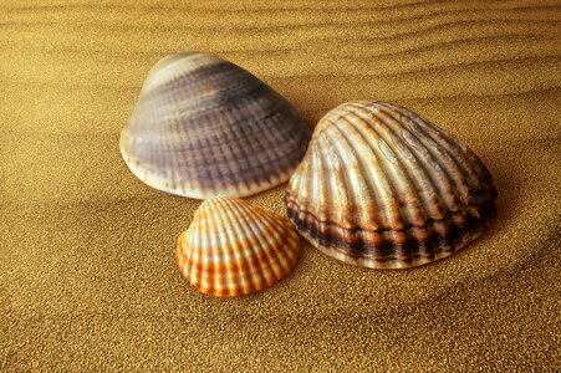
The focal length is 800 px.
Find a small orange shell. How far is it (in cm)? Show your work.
Pixel: (236, 248)
Edges: (177, 251), (299, 245)
Size in pixels = √((299 - 177)² + (251 - 245)²) = 122 px
True size ≈ 2.7 cm
Depth = focal length × true size / size in pixels = 800 × 2.7 / 122 = 17.7 cm
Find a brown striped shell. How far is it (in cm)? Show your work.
Pixel: (387, 188)
Edges: (292, 175), (494, 205)
Size in pixels = √((494 - 292)² + (205 - 175)²) = 204 px
True size ≈ 4.6 cm
Depth = focal length × true size / size in pixels = 800 × 4.6 / 204 = 18.0 cm
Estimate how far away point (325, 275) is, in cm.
17.9
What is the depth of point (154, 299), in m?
0.18
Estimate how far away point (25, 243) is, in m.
0.19
